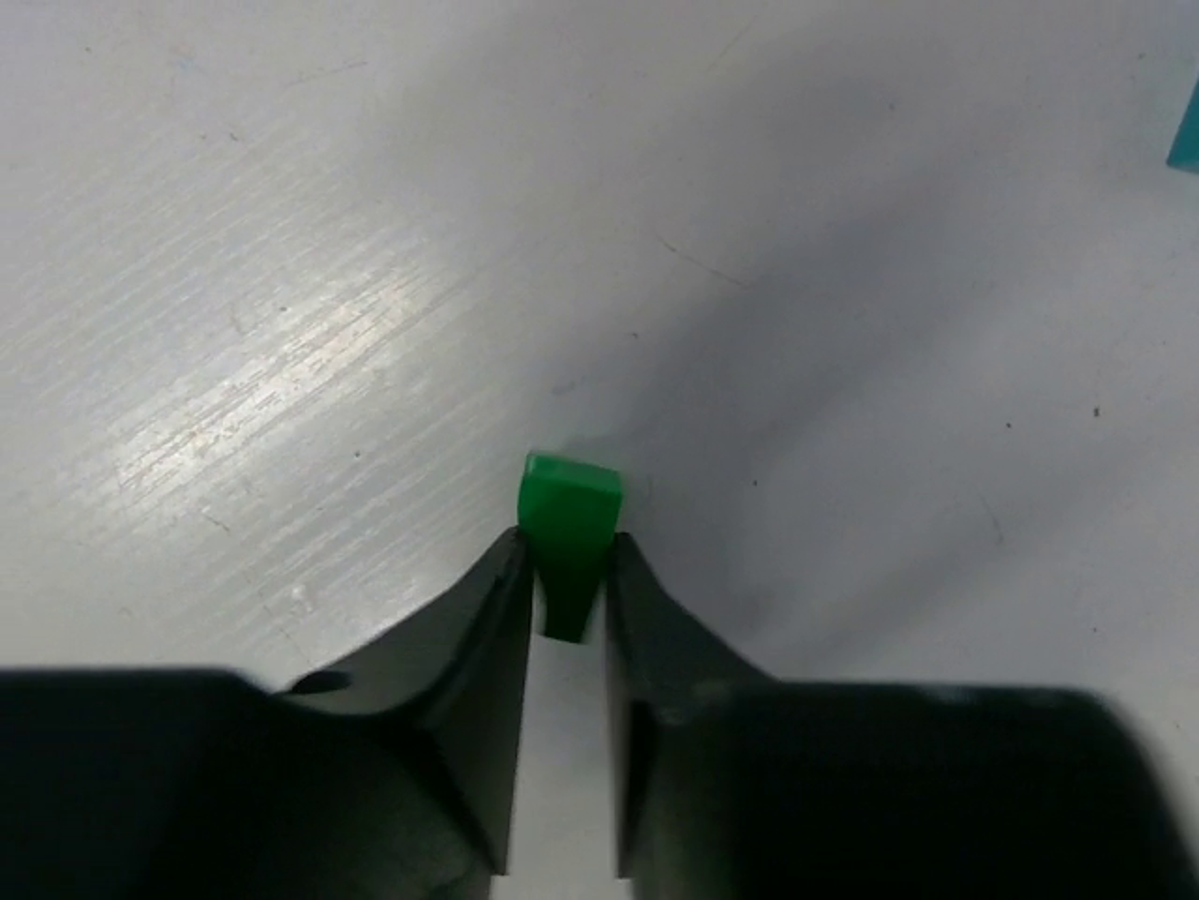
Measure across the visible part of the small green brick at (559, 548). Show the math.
True span ≈ 3.2 cm
Edges: (543, 623), (578, 461)
Span in the image = sqrt((578 - 543)^2 + (623 - 461)^2) = 166 px
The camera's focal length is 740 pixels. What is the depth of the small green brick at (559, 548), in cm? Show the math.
Distance from the camera = focal length * true span / span in the image = 740 * 3.2 / 166 = 14.3 cm
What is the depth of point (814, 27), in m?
0.128
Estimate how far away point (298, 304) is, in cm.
13.8
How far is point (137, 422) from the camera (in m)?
0.143
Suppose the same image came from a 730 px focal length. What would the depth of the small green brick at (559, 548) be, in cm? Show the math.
Distance from the camera = focal length * true span / span in the image = 730 * 3.2 / 166 = 14.1 cm
